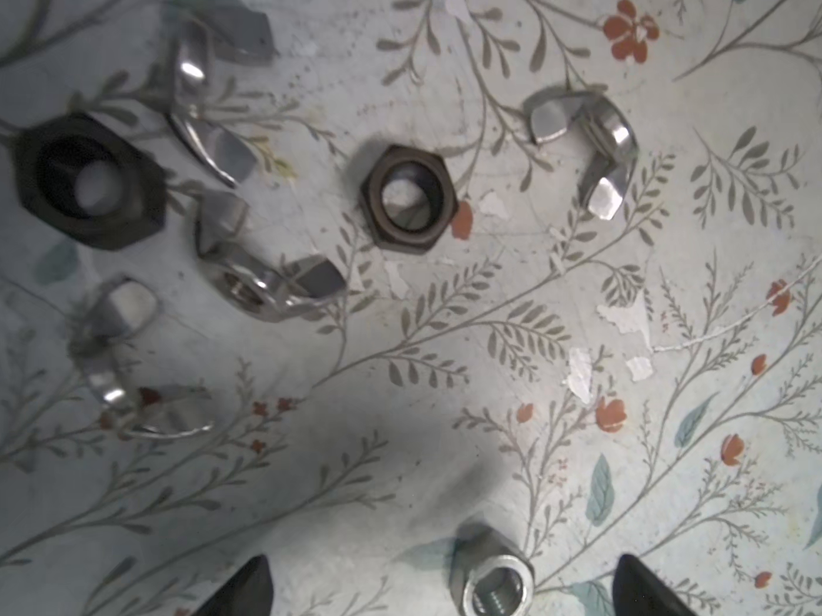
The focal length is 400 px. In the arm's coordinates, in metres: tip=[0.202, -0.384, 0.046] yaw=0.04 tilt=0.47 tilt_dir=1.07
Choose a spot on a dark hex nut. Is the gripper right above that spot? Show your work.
Dark hex nut: pixel (66, 143)
Going straight down, the gripper lands at: (417, 520)
Error right in the image ≈ -0.078 m
Error up in the image ≈ 0.092 m
Image right, in the arm's axes = (cos(yaw), sin(yaw)) = (cos(0.04), sin(0.04)) = (0.999, 0.040)
Image up, in the arm's axes = (-sin(yaw), cos(yaw)) = (-0.040, 0.999)
Move = error right × image right + error up × image up = -0.078 × (0.999, 0.040) + 0.092 × (-0.040, 0.999) = (-0.082, 0.089) m
New position = tip + move = (0.202, -0.384) + (-0.082, 0.089) = (0.120, -0.295) m
Length of the move = √((-0.082)² + 0.089²) = 0.121 m
Lined up (within 0.02 m)? 0.121 ≥ 0.02, so no
